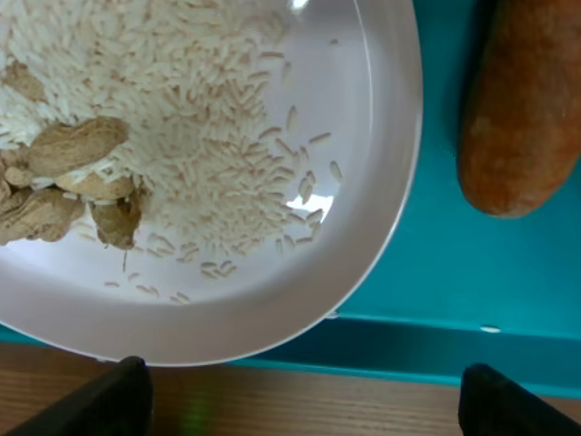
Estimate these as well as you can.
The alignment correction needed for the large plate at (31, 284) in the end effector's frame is 11.3 centimeters left and 2.7 centimeters down.
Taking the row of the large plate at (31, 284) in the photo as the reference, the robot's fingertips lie below it.
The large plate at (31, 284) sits 13.9 centimeters from the gripper's fingertips.
